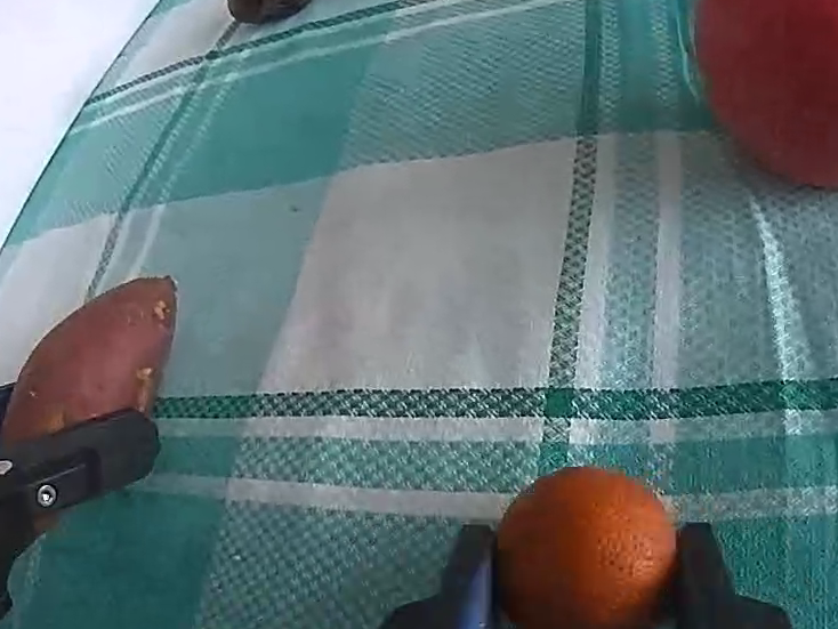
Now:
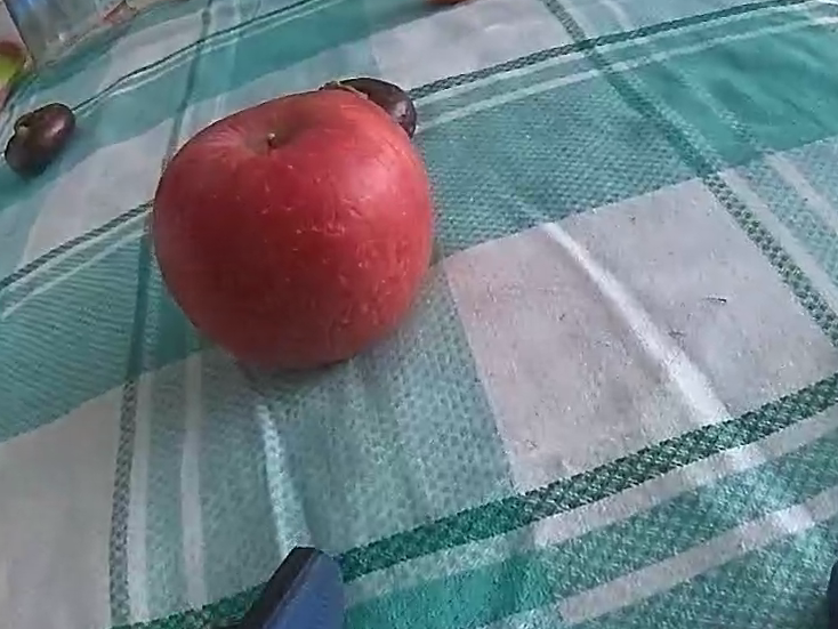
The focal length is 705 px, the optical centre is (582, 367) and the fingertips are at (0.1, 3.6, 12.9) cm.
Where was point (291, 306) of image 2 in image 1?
out of view
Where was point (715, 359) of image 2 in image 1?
out of view
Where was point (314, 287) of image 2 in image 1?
out of view
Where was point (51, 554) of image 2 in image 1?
[461, 292]
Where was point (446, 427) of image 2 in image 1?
out of view
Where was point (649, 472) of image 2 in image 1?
out of view
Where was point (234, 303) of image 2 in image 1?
[795, 103]
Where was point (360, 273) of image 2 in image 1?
out of view
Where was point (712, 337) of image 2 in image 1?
out of view
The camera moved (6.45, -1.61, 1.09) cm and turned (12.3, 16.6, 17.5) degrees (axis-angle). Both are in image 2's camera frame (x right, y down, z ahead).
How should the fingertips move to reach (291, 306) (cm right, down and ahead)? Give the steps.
In image 1: out of view, so can't triangulate
Depth by eye ≈ 13.8 cm
Right of the camera ≈ -6.1 cm
Down from the camera ≈ -1.3 cm
From the fingertips = (right, down, depth) - fingertips = (-6.1, -1.3, 13.8) - (0.1, 3.6, 12.9) = (-6.2, -4.9, 0.9) cm
Between the fingers? no
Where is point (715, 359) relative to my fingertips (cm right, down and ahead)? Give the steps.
In image 1: out of view, so can't triangulate
Depth by eye ≈ 15.4 cm
Right of the camera = (x - centre x) · depth / focal length = (715 - 582) · 15.4 / 705 = 2.9 cm
Down from the camera = (y - centre y) · depth / focal length = (359 - 367) · 15.4 / 705 = -0.2 cm
From the fingertips = (right, down, depth) - fingertips = (2.9, -0.2, 15.4) - (0.1, 3.6, 12.9) = (2.8, -3.8, 2.5) cm
Between the fingers? no
